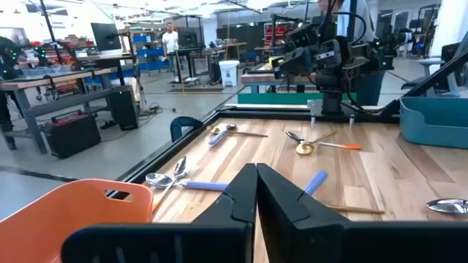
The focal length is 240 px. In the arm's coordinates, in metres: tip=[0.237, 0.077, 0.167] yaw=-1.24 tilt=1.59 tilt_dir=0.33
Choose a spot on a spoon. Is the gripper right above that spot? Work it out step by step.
Spoon: at (450, 205)
Where the gripper would land: below the image
Gap right in the image ≈ 0.287 m
Gap up in the image ≈ 0.188 m
Image right, in the arm's axes = (cos(yaw), sin(yaw)) = (cos(-1.24), sin(-1.24)) = (0.325, -0.946)
Image up, in the arm's axes = (-sin(yaw), cos(yaw)) = (0.946, 0.325)
Move = gap right · image right + gap up · image up = 0.287 · (0.325, -0.946) + 0.188 · (0.946, 0.325) = (0.271, -0.210) m
Goal = tip + move = (0.237, 0.077) + (0.271, -0.210) = (0.508, -0.133) m
Distance to move = √(0.271² + (-0.210)²) = 0.343 m
Lined up (within 0.02 m)? 0.343 ≥ 0.02, so no
